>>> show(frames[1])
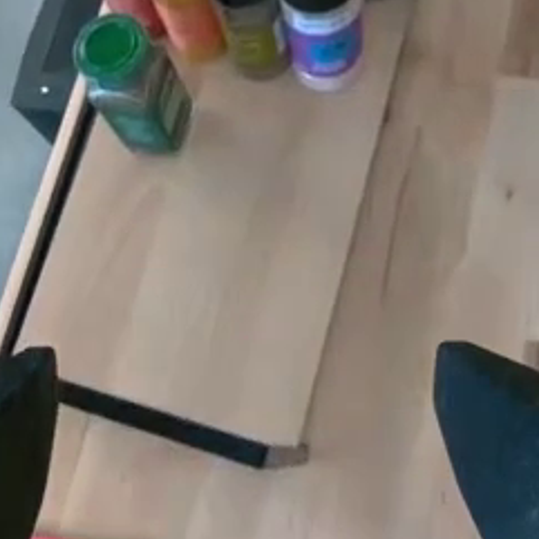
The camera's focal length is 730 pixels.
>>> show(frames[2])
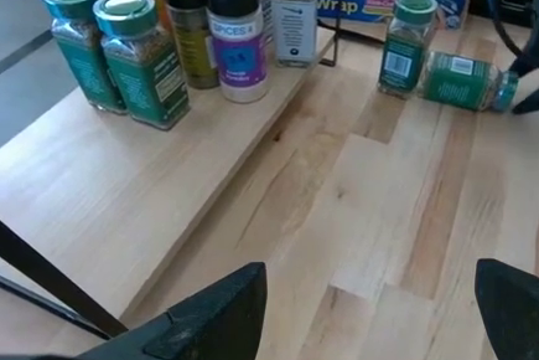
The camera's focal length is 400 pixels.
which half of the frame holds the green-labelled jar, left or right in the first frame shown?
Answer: left
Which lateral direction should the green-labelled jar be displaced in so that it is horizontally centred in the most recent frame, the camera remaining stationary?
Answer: left
